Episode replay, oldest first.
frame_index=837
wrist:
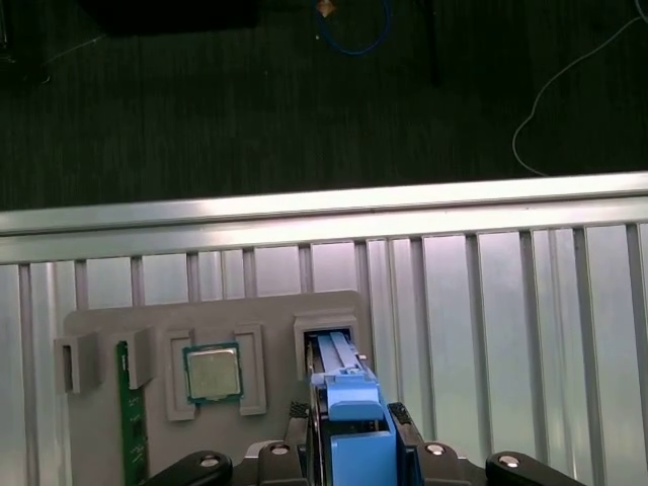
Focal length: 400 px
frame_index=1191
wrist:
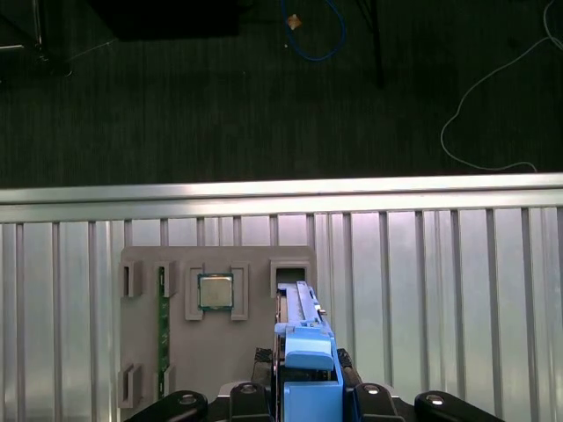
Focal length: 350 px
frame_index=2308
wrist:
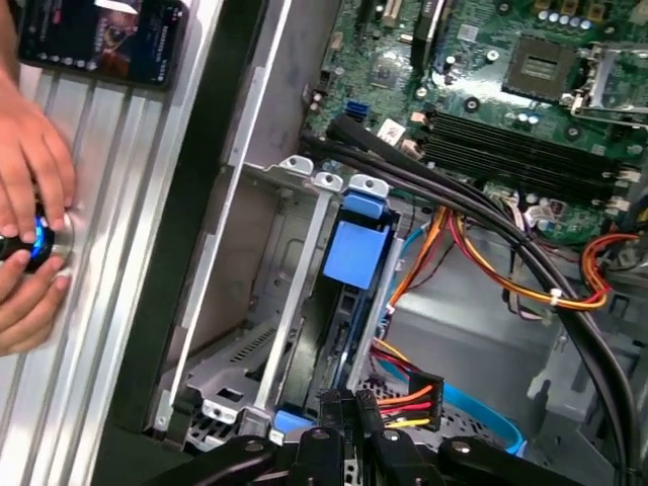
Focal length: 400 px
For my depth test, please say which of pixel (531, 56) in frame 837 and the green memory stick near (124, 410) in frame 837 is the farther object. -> pixel (531, 56) in frame 837
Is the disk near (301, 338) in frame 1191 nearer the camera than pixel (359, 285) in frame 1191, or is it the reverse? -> disk near (301, 338) in frame 1191
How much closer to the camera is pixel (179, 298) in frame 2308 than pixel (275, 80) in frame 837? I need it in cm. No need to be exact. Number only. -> 92
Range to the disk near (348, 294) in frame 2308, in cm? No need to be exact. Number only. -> 18
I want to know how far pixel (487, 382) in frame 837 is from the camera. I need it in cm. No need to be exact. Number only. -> 28
